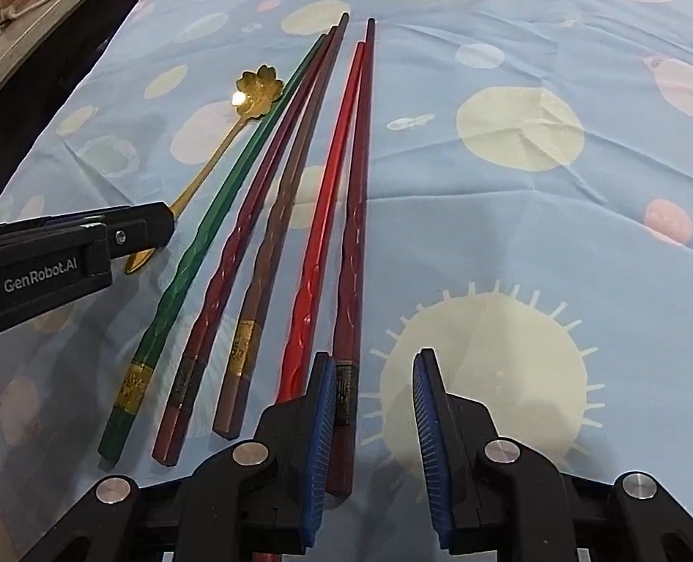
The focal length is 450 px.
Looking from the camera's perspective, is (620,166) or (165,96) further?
(165,96)

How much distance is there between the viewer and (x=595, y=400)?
113 mm

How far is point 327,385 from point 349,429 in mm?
32

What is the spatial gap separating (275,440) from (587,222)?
0.123 m

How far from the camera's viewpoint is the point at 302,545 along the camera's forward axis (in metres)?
0.064

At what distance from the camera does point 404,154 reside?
0.176m

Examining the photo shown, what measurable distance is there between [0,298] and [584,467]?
0.156 metres

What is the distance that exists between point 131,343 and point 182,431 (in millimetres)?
47

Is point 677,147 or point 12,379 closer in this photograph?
point 677,147

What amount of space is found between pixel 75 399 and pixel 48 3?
18.11 inches

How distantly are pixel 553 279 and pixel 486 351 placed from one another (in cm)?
3.3

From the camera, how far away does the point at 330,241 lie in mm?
165

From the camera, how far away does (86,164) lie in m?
0.247

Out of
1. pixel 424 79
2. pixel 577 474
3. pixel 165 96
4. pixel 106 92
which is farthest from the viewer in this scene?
pixel 106 92

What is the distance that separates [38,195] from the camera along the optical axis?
0.252 meters

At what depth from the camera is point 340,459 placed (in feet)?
0.408

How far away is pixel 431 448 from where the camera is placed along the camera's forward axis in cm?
8.3

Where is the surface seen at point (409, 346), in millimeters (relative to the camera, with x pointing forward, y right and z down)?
(138, 19, 20)

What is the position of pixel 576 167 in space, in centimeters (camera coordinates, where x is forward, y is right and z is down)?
(15.1, 8.6, -4.2)

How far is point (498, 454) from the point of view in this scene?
0.073 meters

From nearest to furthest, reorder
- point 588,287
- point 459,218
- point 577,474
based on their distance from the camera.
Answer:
point 577,474, point 588,287, point 459,218

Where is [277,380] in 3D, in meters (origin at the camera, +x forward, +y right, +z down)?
(0.144, -0.023, 0.032)

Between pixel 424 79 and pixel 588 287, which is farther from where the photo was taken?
pixel 424 79
